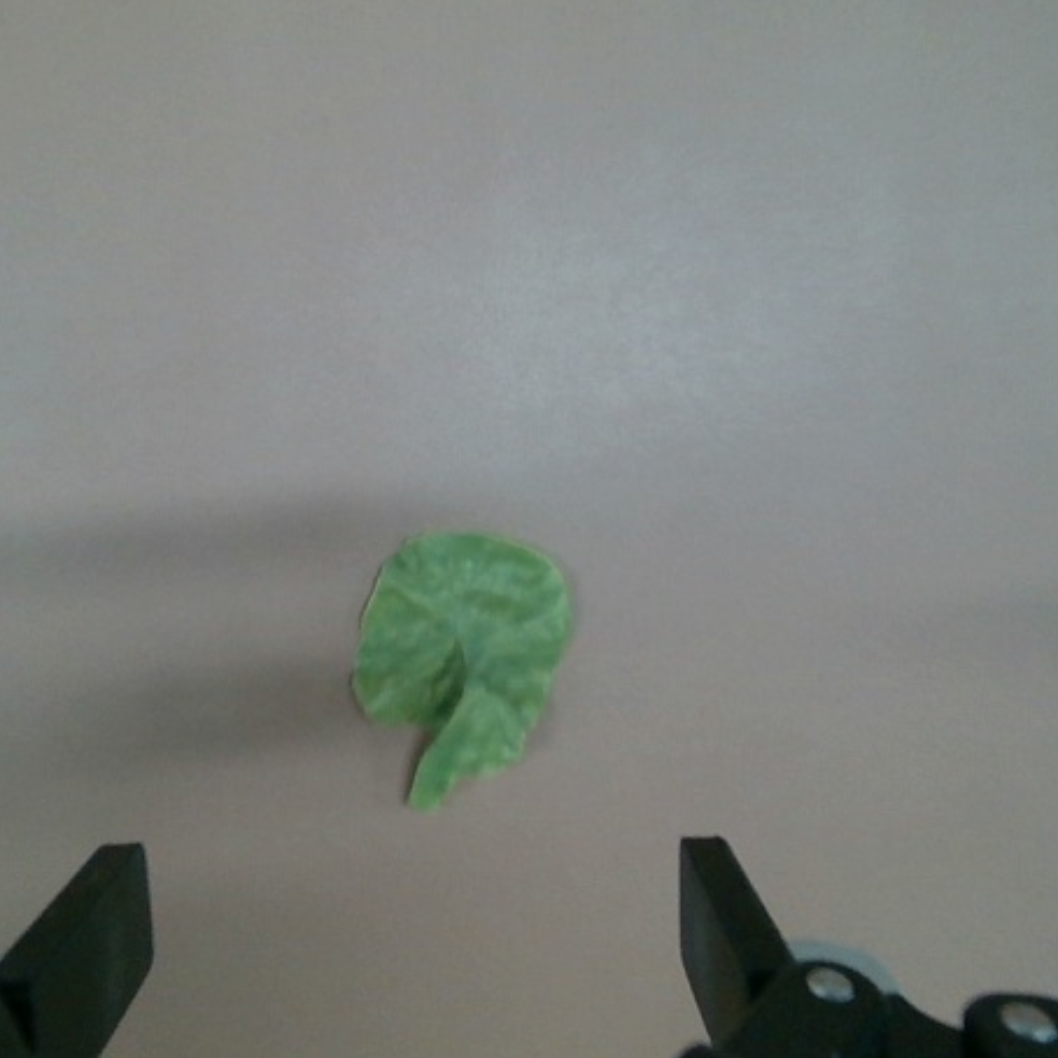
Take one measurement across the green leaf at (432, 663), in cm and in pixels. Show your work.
Physical size: about 9.6 cm
Opposite edges: (362, 639), (545, 702)
Size in the image = sqrt((545 - 362)^2 + (702 - 639)^2) = 194 px
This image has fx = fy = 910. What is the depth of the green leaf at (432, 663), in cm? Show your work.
Depth = focal length * physical size / size in the image = 910 * 9.6 / 194 = 45.0 cm
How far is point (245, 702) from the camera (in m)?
0.448
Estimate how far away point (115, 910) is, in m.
0.136
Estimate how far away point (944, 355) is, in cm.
43.2
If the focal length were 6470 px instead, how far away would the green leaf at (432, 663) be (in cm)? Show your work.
Depth = focal length * physical size / size in the image = 6470 * 9.6 / 194 = 320.2 cm
